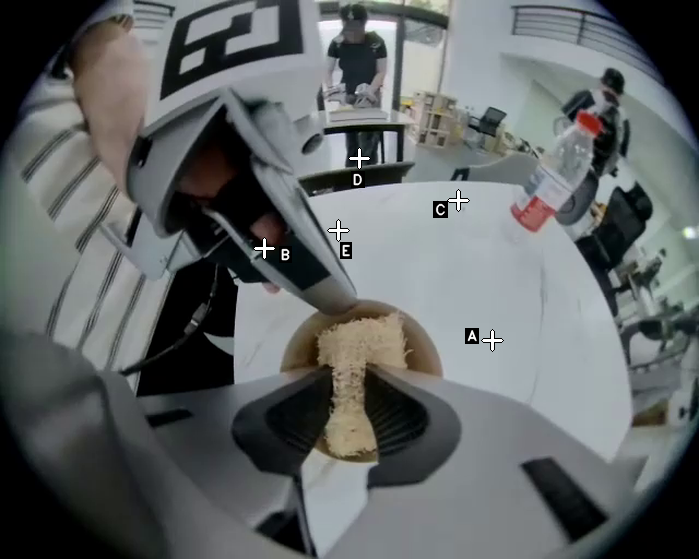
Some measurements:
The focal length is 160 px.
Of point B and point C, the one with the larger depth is point C.
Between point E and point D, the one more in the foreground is point E.
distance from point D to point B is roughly 196.3 cm
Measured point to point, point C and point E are 23.5 cm apart.
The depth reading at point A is 14.8 cm.
